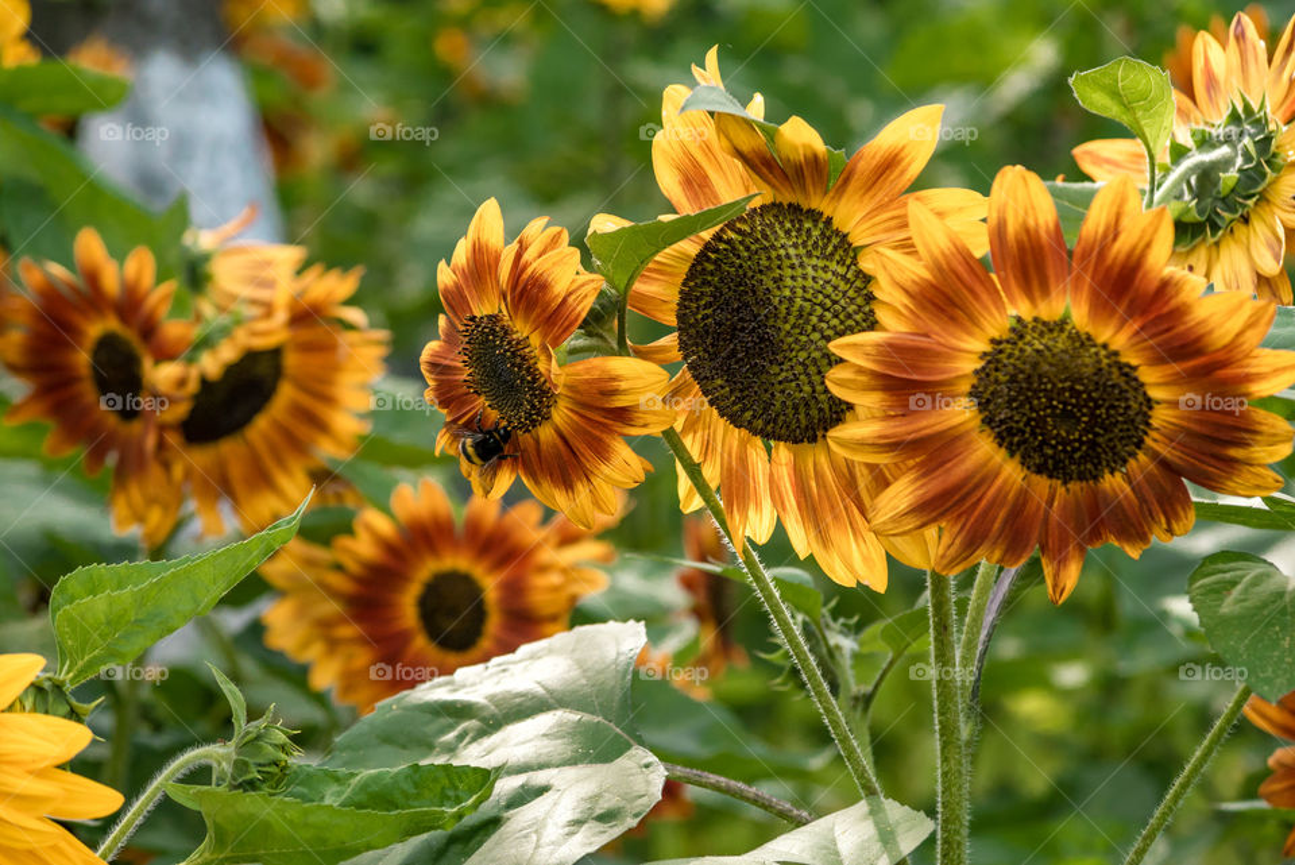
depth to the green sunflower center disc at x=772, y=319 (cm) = 56.8
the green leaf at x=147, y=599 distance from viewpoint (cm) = 56.6
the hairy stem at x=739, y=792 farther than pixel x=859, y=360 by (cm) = 8.2
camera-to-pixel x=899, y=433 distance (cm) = 54.5
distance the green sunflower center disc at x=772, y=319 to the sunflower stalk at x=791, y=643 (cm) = 10.0
